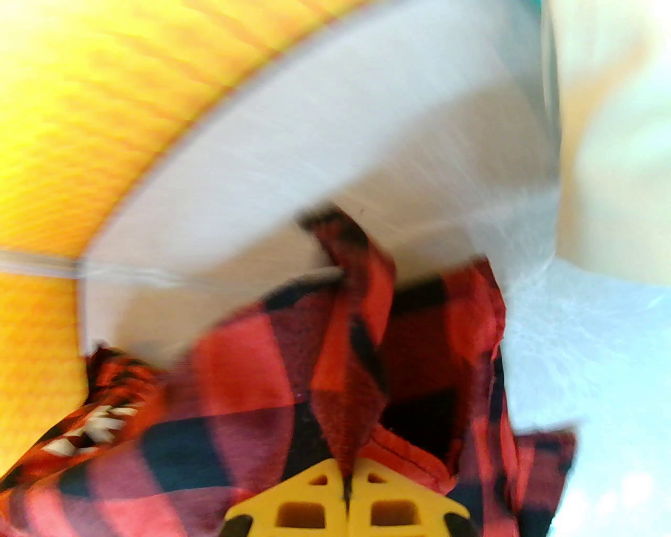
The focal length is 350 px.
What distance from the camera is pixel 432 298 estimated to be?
0.204 m

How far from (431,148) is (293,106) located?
14.0cm

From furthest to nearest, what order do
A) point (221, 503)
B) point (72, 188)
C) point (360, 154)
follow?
point (72, 188) → point (360, 154) → point (221, 503)

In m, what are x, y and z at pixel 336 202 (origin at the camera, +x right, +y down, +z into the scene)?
(0.003, -0.059, 0.253)

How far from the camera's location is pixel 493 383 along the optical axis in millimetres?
179

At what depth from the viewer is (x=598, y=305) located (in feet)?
0.505

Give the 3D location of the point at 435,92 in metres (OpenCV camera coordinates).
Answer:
(0.073, -0.137, 0.217)

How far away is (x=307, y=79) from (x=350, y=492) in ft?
1.040

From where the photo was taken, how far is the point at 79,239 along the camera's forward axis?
57.0cm

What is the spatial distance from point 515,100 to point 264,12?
249 mm

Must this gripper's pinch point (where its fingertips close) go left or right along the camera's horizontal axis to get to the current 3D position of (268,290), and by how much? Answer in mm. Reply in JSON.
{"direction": "left", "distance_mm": 53}

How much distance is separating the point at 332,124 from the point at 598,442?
0.295 meters

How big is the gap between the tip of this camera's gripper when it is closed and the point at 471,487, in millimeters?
133

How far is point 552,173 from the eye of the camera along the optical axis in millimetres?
173

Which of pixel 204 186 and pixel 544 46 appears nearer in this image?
pixel 544 46

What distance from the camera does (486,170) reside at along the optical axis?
197 millimetres

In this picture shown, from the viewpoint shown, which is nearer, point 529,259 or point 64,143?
point 529,259

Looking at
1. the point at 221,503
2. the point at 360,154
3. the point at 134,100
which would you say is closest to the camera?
the point at 221,503

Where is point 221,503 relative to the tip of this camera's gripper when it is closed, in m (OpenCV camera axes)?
(-0.054, 0.053, 0.043)

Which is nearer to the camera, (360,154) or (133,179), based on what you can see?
(360,154)

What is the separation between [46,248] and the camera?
1.813ft

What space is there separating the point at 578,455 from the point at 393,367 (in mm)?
133

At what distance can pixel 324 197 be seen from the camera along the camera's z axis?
0.849 feet

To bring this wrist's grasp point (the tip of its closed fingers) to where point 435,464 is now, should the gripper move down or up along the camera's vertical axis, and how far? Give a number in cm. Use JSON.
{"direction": "down", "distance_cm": 5.1}

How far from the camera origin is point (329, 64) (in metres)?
0.270

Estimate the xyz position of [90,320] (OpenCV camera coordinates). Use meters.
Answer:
(-0.429, 0.064, 0.506)

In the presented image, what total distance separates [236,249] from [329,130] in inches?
5.11
